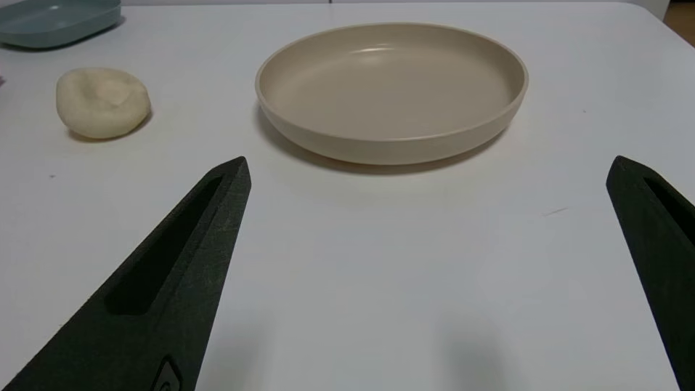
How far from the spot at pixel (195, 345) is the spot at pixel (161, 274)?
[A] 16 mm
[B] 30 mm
A
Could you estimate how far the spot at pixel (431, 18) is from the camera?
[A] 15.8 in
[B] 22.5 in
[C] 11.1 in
B
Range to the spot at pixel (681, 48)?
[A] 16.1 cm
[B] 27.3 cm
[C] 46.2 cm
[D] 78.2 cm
C
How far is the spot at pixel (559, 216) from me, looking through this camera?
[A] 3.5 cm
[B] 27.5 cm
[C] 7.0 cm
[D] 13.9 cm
B
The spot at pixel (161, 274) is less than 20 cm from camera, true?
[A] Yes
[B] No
A
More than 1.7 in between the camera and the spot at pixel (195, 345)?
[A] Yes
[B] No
A
